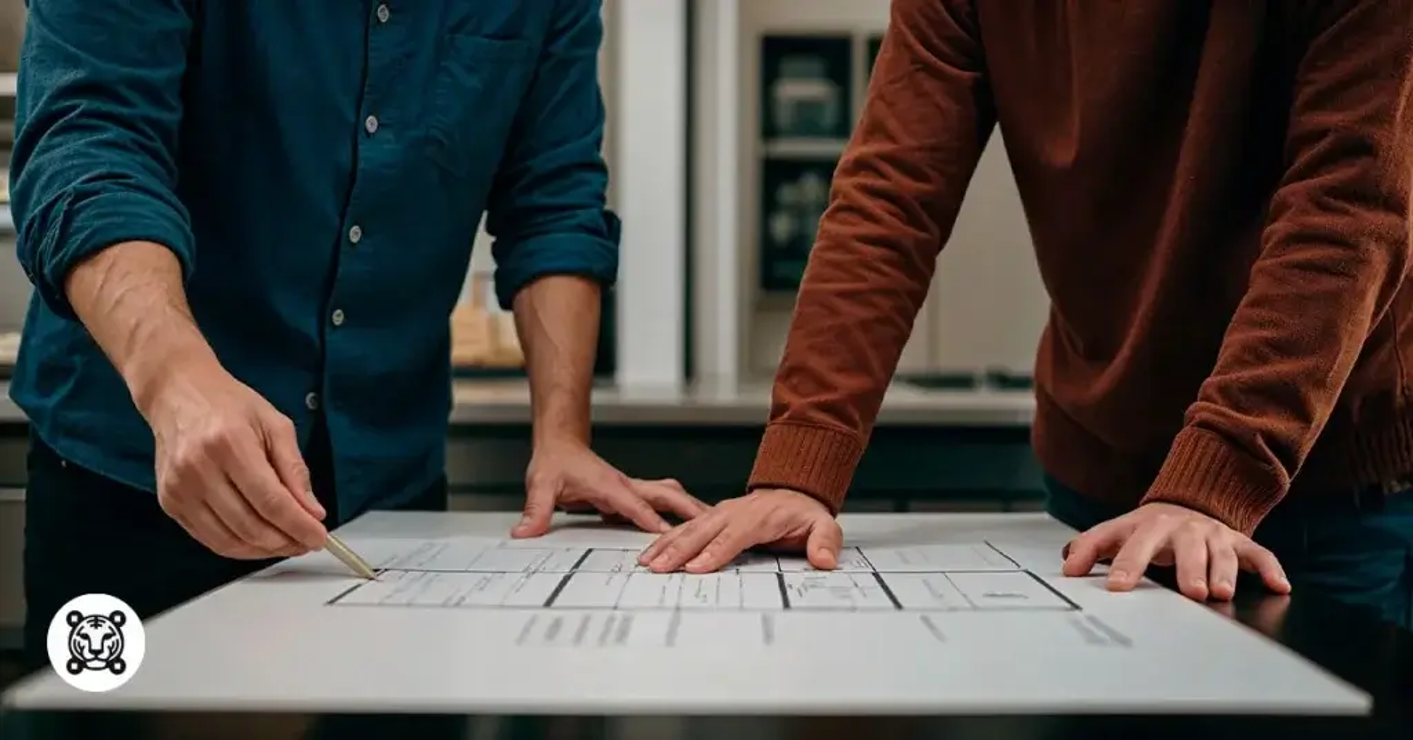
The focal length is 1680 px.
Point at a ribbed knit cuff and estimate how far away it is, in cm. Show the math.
Pixel: (1217, 481)
Endpoints: (1163, 463), (1278, 501)
Span in pixels = √((1278 - 1163)² + (501 - 463)²) = 121 px
Actual span ≈ 9.5 cm
Distance from the camera = focal length · actual span / span in pixels = 1680 · 9.5 / 121 = 131.9 cm
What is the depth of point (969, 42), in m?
1.631
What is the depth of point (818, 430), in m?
1.491
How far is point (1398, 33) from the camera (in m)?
1.360
